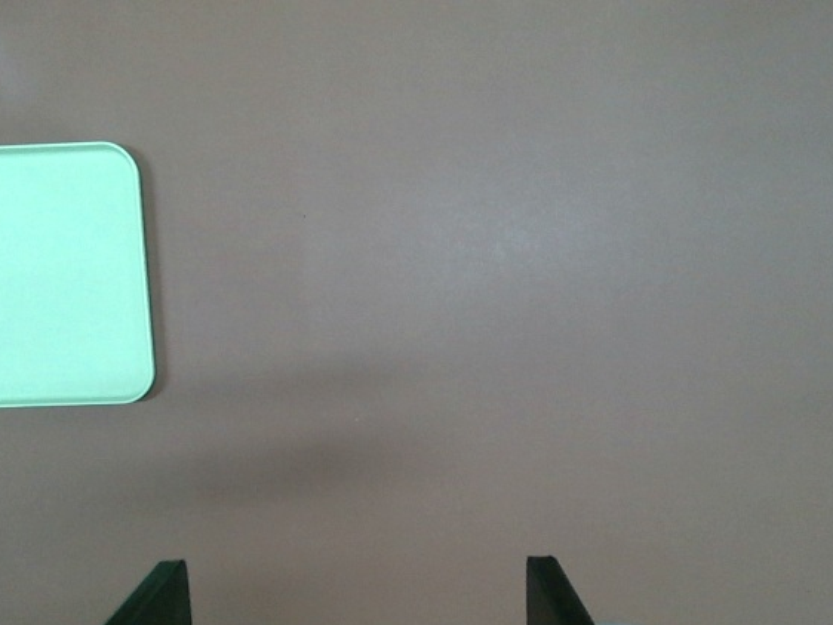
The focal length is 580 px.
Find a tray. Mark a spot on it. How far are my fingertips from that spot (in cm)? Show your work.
Where the fingertips would meet: pixel (358, 566), depth: about 16.4 cm
Tray: pixel (34, 292), depth: about 59.0 cm
Ahead = object depth - fingertip depth = 59.0 - 16.4 = 42.6 cm
Right of the fingertips: about -36.5 cm
Down from the fingertips: about -12.8 cm
Straight-line distance = sqrt(ahead^2 + right^2 + down^2) = sqrt(42.6^2 + (-36.5)^2 + (-12.8)^2) = 57.5 cm
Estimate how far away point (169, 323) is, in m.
0.595
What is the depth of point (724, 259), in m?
0.575
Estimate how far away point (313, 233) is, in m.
0.582
